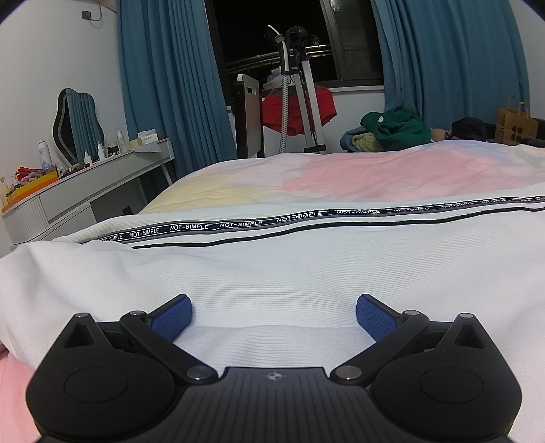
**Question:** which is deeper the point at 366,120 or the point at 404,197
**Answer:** point at 366,120

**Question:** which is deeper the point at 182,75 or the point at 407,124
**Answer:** point at 182,75

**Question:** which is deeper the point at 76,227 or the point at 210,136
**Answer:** point at 210,136

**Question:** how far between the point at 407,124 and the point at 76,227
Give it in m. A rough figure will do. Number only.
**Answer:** 1.8

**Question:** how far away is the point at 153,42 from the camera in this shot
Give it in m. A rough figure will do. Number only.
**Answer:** 1.4

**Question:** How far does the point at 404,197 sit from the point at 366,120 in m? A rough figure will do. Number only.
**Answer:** 1.3

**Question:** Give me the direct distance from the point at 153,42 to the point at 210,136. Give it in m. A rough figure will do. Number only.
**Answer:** 1.0

